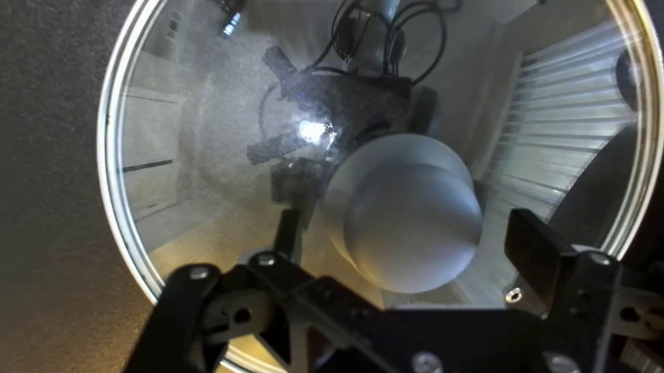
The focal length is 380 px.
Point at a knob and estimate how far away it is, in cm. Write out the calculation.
Pixel: (412, 227)
Opposite edges: (344, 228), (480, 228)
Apparent size = 480 - 344 = 136 px
Real size ≈ 4.8 cm
Distance from the camera = focal length × real size / apparent size = 380 × 4.8 / 136 = 13.4 cm
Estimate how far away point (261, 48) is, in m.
0.173
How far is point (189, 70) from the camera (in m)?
0.175
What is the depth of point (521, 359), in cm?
8.1
